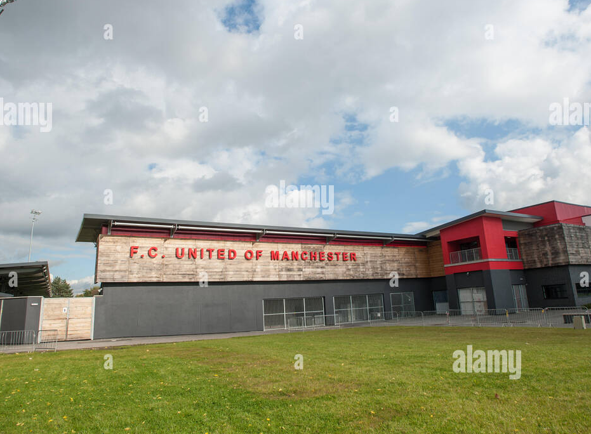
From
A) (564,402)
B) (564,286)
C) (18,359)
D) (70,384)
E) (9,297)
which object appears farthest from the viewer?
(564,286)

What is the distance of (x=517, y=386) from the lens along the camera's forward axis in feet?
24.4

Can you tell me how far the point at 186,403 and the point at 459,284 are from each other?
112ft

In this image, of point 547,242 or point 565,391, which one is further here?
point 547,242

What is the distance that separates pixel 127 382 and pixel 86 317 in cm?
1991

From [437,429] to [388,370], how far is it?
4.54 meters

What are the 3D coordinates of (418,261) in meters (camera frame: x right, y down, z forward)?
(13.83, 5.09, 40.13)

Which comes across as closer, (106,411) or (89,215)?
(106,411)

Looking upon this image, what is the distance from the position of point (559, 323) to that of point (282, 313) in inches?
816

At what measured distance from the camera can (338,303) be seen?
35.3 metres

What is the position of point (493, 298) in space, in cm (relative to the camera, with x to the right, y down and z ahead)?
(1799, 750, 3213)

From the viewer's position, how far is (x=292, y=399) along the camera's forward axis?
7.26m

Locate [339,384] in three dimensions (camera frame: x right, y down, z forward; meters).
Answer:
(1.04, 4.00, 8.39)

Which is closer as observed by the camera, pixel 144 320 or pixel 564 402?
pixel 564 402

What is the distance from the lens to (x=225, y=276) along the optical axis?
3066cm

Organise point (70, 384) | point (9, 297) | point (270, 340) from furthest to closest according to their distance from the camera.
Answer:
point (9, 297) → point (270, 340) → point (70, 384)

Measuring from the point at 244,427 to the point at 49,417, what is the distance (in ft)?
12.2

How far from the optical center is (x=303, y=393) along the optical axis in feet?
25.2

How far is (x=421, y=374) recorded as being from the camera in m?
8.99

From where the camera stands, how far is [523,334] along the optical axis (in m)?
17.1

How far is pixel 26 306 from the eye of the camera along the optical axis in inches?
953

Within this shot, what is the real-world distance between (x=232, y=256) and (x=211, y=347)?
1376 centimetres

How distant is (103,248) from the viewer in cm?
2697
